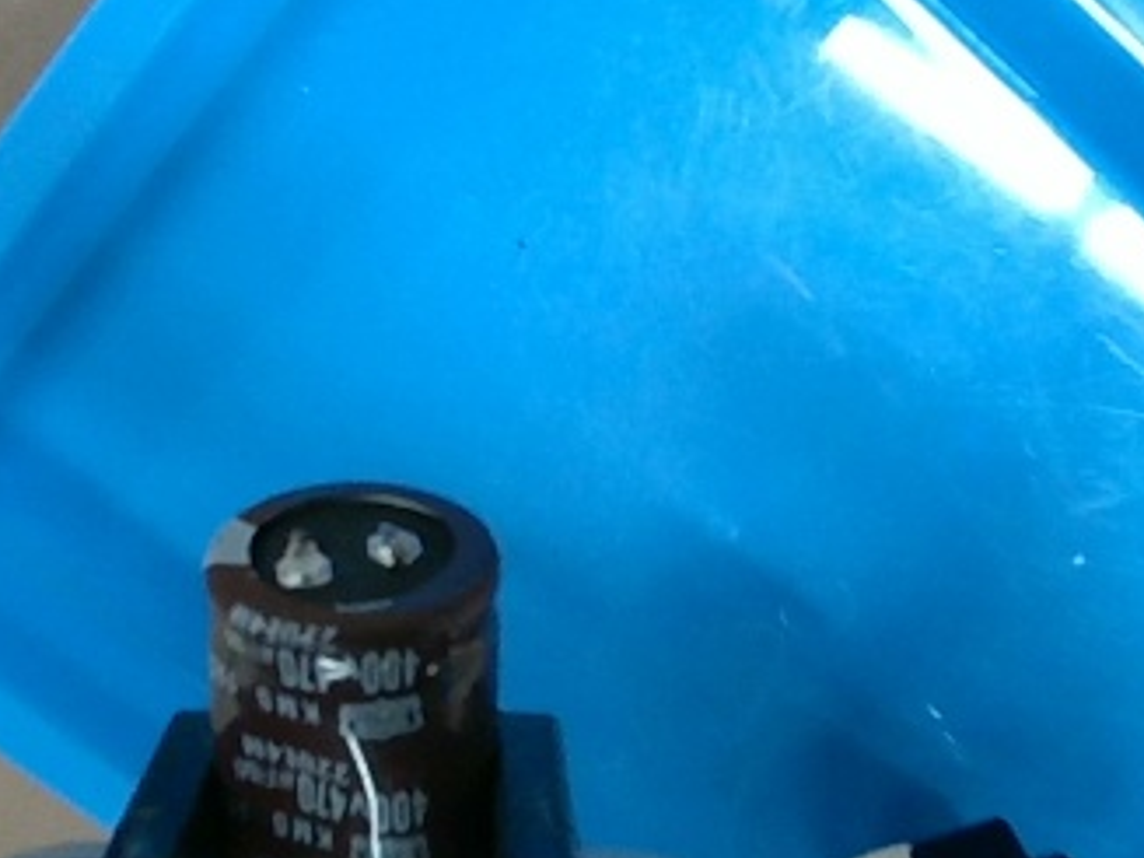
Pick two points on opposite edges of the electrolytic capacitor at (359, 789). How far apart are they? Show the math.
Real span ≈ 2.8 cm
Edges: (225, 789), (498, 789)
Span in pixels = 498 − 225 = 273 px
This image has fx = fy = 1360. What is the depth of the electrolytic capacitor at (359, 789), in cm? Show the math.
Distance = focal length × real span / span in pixels = 1360 × 2.8 / 273 = 13.9 cm
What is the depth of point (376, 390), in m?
0.29
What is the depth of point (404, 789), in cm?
13.3
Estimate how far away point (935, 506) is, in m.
0.29
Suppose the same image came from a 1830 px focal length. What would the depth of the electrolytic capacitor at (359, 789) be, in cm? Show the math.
Distance = focal length × real span / span in pixels = 1830 × 2.8 / 273 = 18.8 cm
